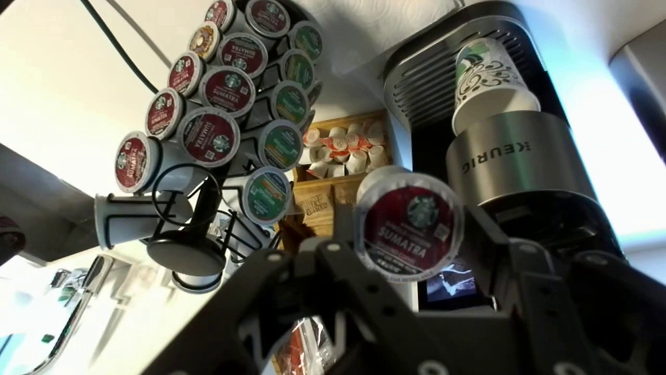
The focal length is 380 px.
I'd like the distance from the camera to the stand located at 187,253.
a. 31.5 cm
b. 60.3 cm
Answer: a
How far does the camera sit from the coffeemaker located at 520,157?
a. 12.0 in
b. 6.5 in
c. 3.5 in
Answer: a
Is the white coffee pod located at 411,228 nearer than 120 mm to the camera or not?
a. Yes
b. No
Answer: b
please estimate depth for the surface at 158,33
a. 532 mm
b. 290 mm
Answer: a
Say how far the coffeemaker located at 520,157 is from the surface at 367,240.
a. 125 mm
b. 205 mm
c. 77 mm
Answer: b
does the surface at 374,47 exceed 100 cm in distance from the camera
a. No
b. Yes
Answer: a
